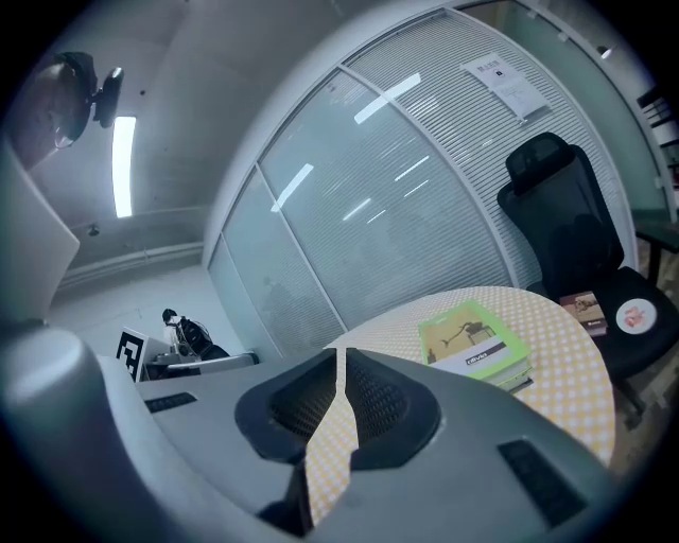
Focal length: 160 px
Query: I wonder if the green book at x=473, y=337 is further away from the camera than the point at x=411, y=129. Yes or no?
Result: no
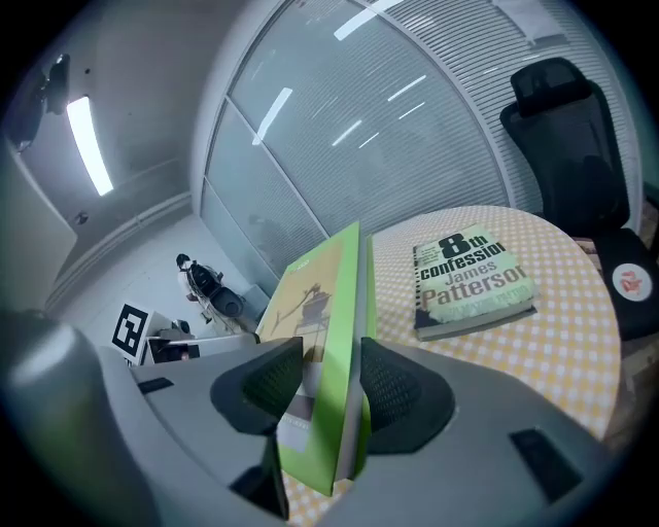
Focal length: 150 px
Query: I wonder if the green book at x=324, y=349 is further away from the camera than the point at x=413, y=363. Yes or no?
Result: yes
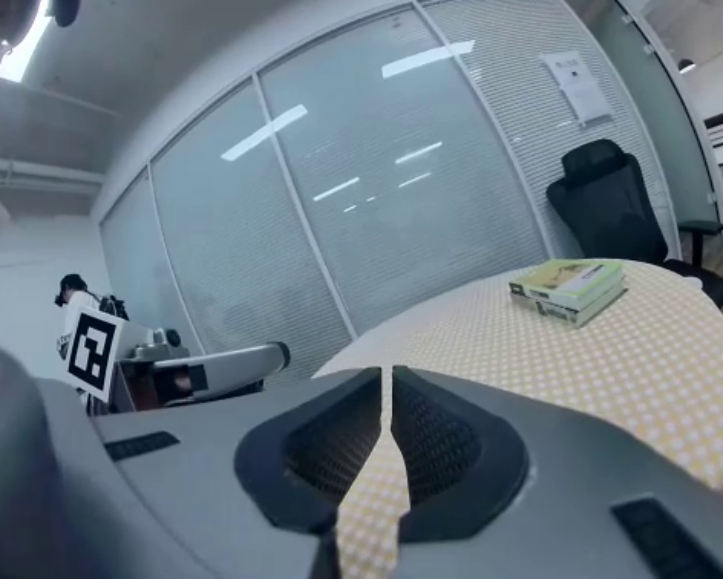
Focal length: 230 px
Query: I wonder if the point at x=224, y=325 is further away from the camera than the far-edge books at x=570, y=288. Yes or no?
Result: yes
